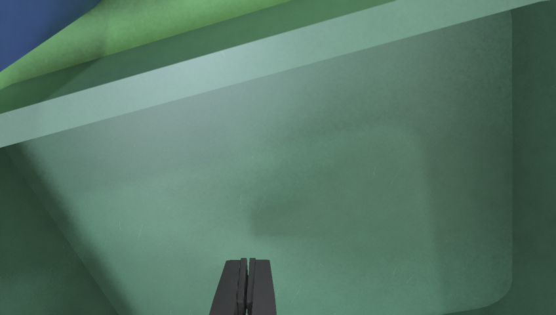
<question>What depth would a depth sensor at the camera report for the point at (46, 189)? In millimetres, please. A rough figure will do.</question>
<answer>149</answer>
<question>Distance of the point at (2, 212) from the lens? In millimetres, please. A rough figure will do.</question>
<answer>134</answer>
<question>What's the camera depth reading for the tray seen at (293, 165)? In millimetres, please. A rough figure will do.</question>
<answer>141</answer>
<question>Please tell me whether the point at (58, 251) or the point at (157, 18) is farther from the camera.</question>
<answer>point at (58, 251)</answer>
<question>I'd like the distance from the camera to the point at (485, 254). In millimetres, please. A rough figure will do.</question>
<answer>158</answer>
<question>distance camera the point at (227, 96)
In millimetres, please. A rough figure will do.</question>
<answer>129</answer>
